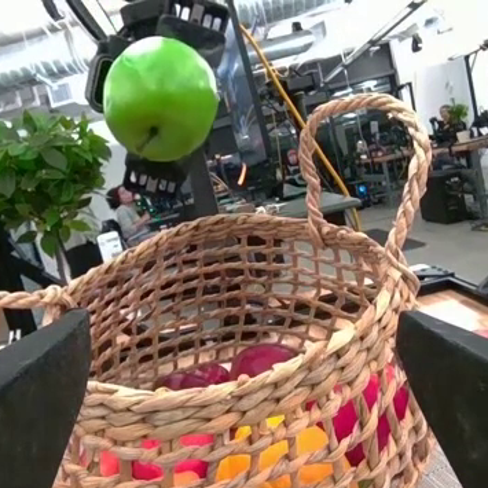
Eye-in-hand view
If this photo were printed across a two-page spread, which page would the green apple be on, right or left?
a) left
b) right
a
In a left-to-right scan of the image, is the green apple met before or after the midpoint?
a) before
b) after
a
